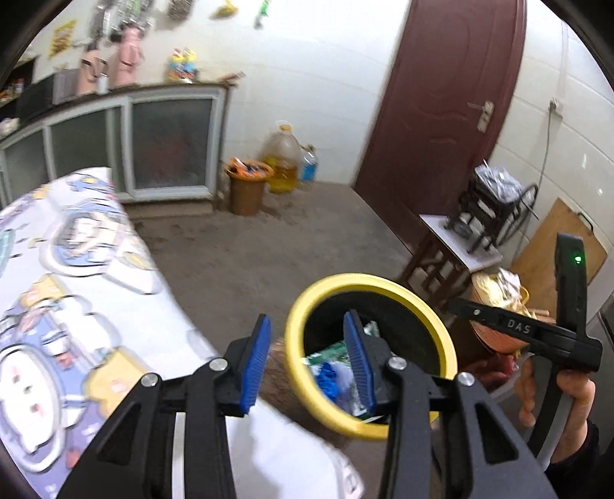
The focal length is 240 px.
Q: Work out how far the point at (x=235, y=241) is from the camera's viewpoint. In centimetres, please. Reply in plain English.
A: Maybe 114.2 centimetres.
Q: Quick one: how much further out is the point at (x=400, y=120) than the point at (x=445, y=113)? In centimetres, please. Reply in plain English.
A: Around 36.3 centimetres, I think.
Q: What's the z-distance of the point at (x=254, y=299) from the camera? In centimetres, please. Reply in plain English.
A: Looks like 90.3 centimetres.
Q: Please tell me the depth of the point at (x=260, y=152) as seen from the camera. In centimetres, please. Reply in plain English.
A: 160.6 centimetres, roughly.
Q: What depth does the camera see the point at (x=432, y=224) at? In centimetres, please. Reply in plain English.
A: About 80.8 centimetres from the camera.
